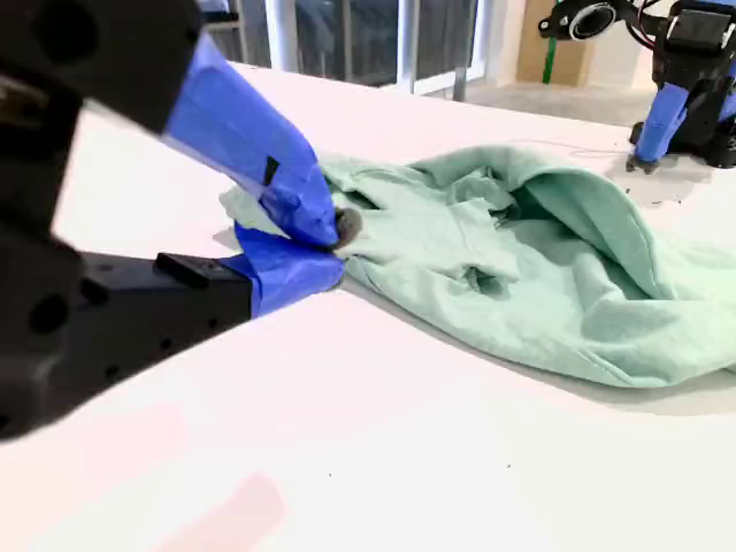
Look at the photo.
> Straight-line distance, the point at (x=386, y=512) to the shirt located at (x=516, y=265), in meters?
0.12
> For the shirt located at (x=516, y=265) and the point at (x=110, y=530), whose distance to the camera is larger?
shirt located at (x=516, y=265)
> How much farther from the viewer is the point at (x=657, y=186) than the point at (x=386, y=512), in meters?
0.19
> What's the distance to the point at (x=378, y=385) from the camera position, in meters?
0.15
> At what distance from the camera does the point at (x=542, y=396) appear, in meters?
0.15
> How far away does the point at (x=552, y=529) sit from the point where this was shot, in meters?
0.11
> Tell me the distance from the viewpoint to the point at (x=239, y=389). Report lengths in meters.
0.15
